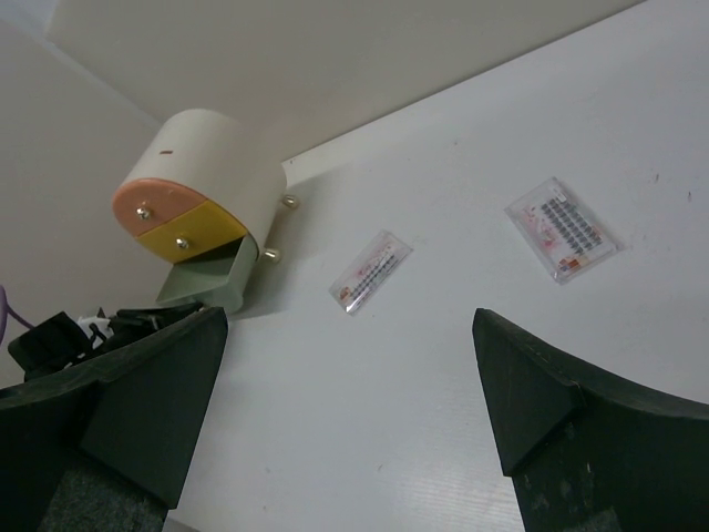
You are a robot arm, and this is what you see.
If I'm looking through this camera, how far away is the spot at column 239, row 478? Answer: It's 21.1 in away.
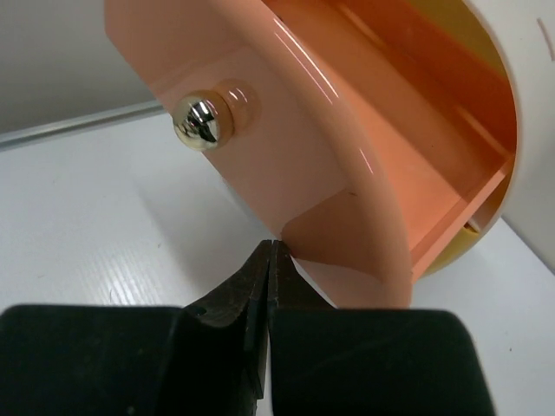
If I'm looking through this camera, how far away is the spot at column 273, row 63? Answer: It's 3.7 in away.
